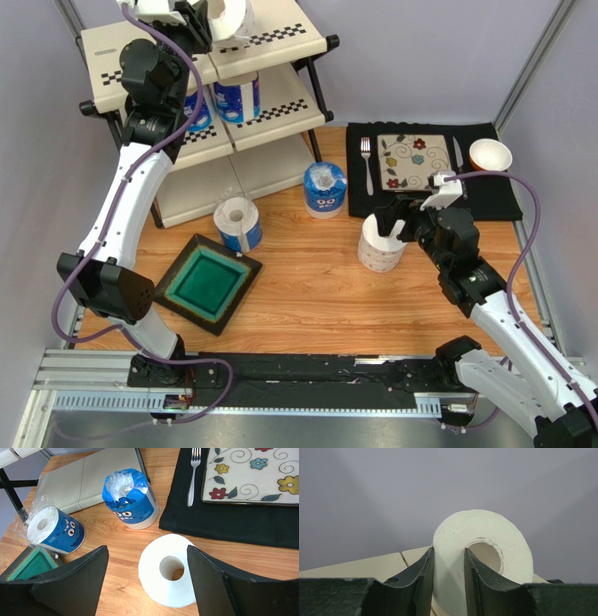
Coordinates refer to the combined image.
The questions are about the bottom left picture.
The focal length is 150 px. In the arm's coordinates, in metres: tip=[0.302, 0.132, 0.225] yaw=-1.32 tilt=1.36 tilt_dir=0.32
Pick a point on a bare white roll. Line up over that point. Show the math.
Bare white roll: pixel (168, 570)
Going straight down, the gripper lands at: (177, 580)
Gap right in the image ≈ -0.008 m
Gap up in the image ≈ 0.008 m
Image right, in the arm's axes = (cos(yaw), sin(yaw)) = (cos(-1.32), sin(-1.32)) = (0.248, -0.969)
Image up, in the arm's axes = (-sin(yaw), cos(yaw)) = (0.969, 0.248)
Move = gap right * image right + gap up * image up = -0.008 * (0.248, -0.969) + 0.008 * (0.969, 0.248) = (0.006, 0.010) m
New position = tip + move = (0.302, 0.132) + (0.006, 0.010) = (0.308, 0.142) m
Distance to move = sqrt(0.006^2 + 0.010^2) = 0.012 m
Lined up before the move (within 0.02 m)? 0.012 < 0.02, so yes
